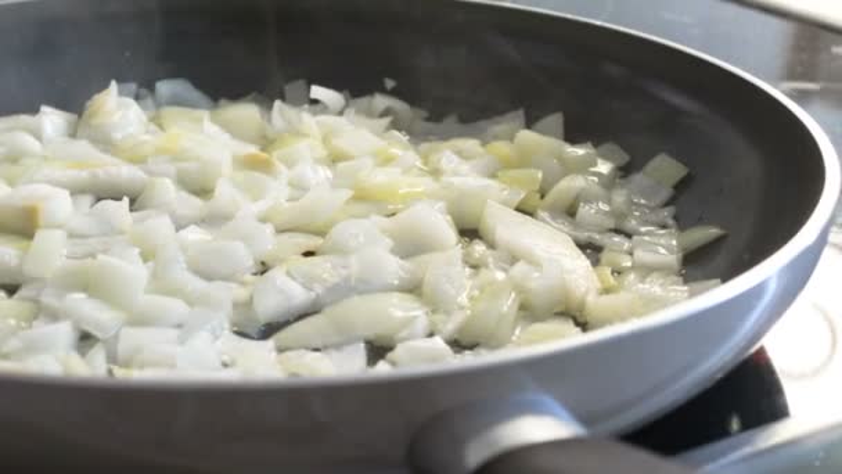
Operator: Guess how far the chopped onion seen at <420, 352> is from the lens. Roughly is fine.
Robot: The camera is 0.38 meters from the chopped onion seen at <420, 352>.
